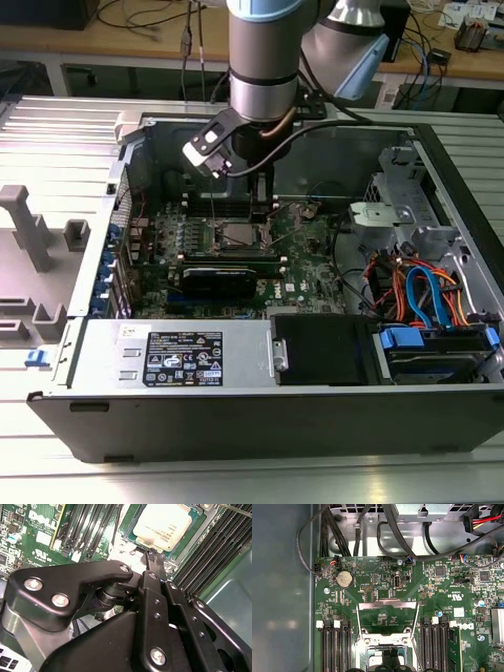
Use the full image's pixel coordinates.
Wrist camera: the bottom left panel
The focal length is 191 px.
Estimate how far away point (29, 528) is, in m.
0.183
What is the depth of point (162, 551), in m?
0.185
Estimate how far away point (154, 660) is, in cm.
6.2
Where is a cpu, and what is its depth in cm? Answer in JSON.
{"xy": [164, 520], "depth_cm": 16.7}
